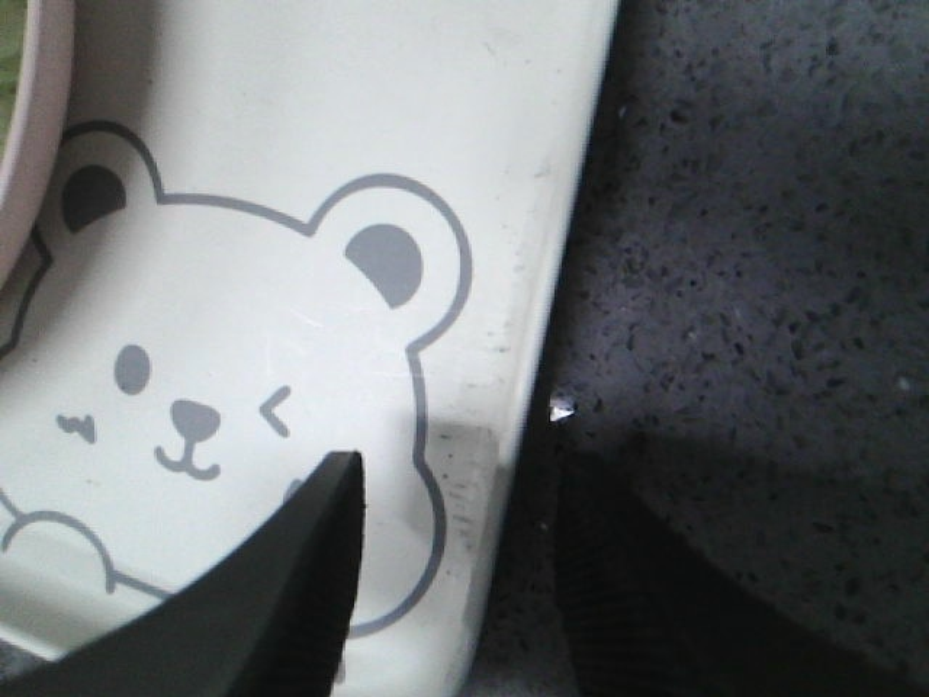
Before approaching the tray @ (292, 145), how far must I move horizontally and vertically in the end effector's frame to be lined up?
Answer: 0.035m to the left; 0.053m up
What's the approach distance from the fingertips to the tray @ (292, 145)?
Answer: 0.050m
